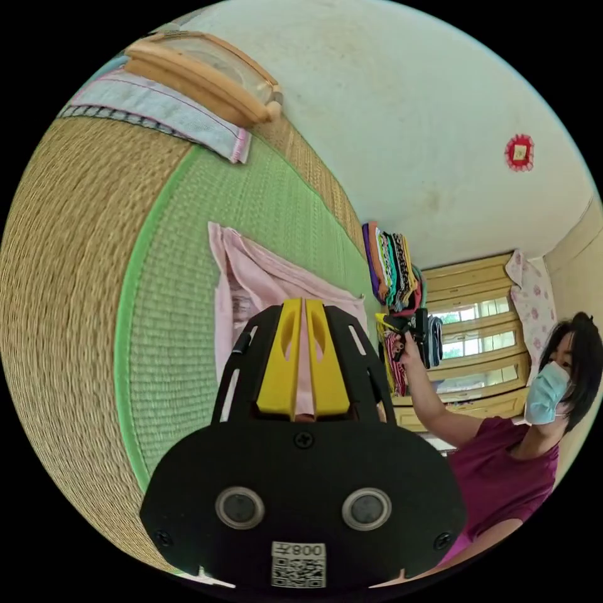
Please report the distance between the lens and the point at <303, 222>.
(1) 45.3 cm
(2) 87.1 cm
1
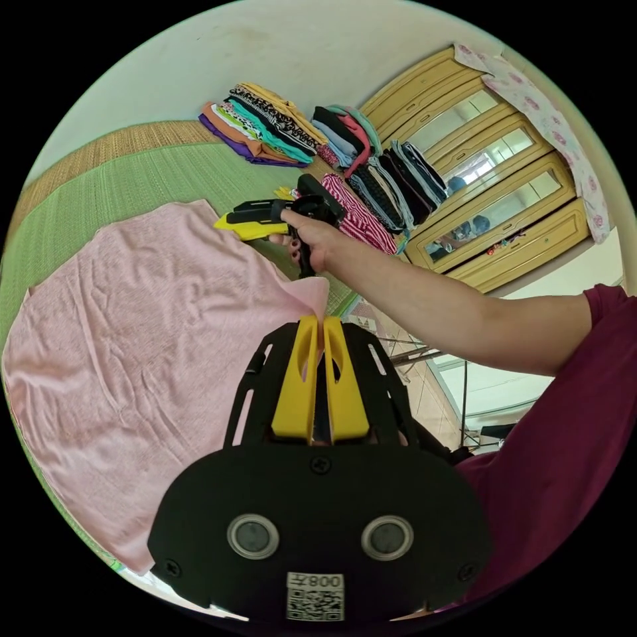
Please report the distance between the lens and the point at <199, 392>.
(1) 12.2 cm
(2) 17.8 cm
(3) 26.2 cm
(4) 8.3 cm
3
